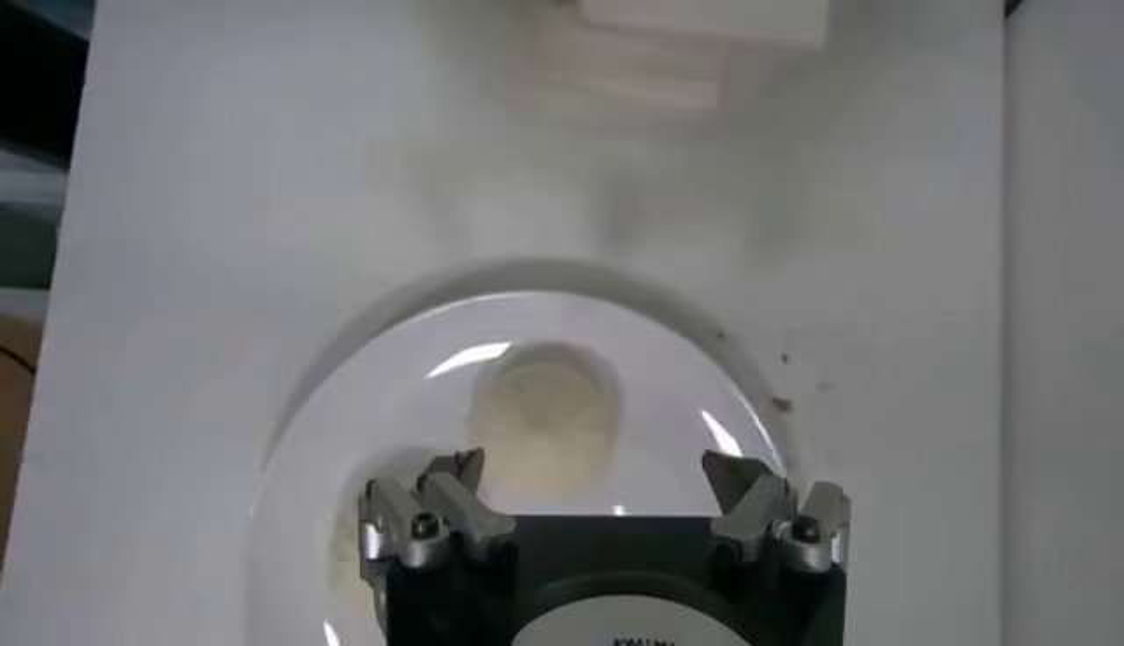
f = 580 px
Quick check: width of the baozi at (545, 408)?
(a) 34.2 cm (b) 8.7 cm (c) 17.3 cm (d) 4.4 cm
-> (b) 8.7 cm
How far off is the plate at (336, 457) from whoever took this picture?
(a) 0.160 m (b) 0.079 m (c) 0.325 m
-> (c) 0.325 m
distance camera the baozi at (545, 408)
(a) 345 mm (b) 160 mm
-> (a) 345 mm
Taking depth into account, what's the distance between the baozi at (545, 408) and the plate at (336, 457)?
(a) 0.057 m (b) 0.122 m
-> (b) 0.122 m
